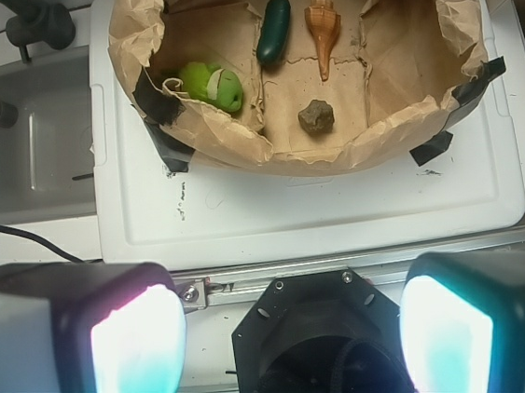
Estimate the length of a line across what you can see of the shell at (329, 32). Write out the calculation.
True size: about 2.7 cm
Edge pixels: (312, 37), (339, 30)
Size in the image = sqrt((339 - 312)^2 + (37 - 30)^2) = 28 px
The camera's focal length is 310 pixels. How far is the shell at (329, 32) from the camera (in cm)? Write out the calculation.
Distance from the camera = focal length * true size / size in the image = 310 * 2.7 / 28 = 29.9 cm
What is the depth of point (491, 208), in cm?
28.7
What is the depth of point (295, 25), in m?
0.306
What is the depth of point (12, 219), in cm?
32.2
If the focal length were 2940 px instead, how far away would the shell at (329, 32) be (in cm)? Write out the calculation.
Distance from the camera = focal length * true size / size in the image = 2940 * 2.7 / 28 = 283.5 cm
